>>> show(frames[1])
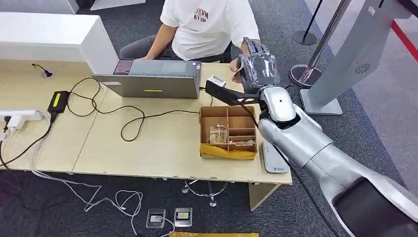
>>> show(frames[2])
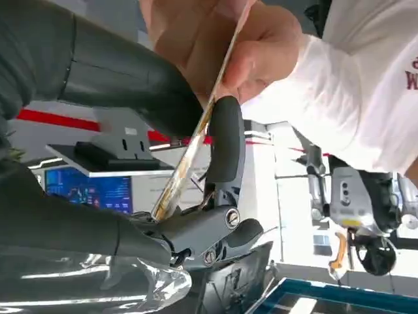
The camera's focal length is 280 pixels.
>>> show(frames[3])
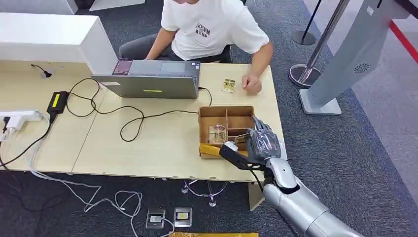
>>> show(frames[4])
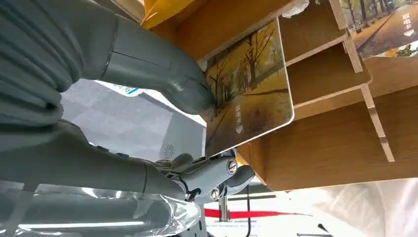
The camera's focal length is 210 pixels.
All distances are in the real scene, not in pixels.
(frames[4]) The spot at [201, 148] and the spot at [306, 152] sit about four feet from each other.
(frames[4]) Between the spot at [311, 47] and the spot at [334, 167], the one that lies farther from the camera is the spot at [334, 167].
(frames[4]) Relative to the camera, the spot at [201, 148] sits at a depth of five feet.
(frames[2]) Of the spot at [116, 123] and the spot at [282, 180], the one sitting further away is the spot at [282, 180].
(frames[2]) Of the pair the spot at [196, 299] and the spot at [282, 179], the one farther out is the spot at [282, 179].
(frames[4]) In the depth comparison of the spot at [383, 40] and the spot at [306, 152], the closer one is the spot at [383, 40].
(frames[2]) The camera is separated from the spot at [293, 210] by nineteen feet.
